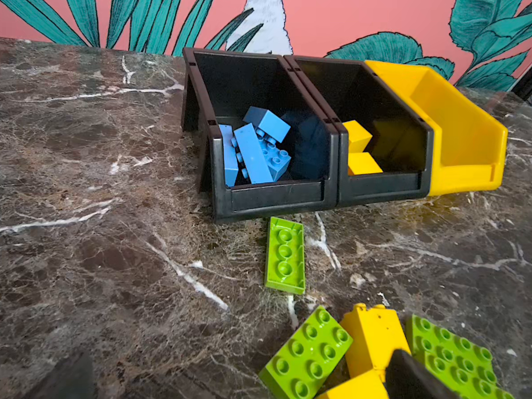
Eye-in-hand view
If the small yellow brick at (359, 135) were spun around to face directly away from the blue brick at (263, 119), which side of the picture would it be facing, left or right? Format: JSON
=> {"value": "right"}
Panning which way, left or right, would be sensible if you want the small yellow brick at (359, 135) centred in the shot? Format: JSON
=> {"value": "right"}
